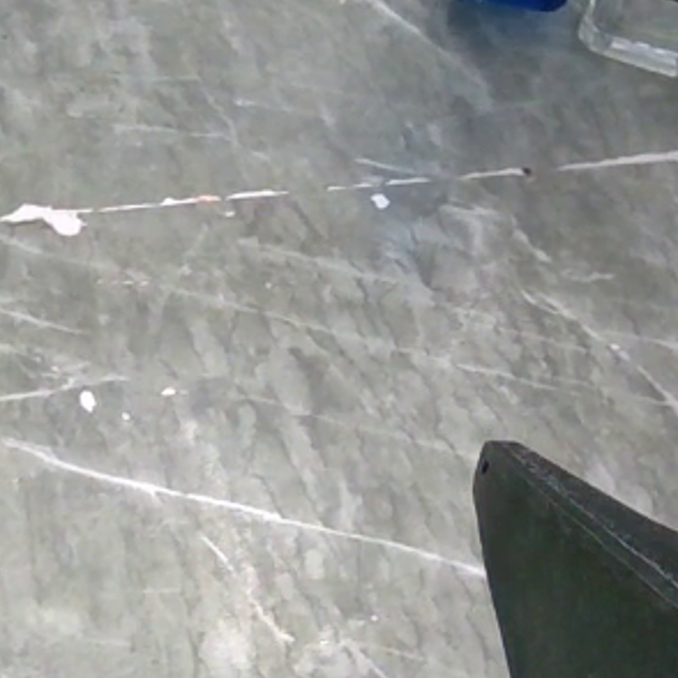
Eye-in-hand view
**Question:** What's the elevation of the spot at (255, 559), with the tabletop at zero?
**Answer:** about 0.000 m

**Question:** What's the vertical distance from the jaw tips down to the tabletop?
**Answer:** about 0.185 m

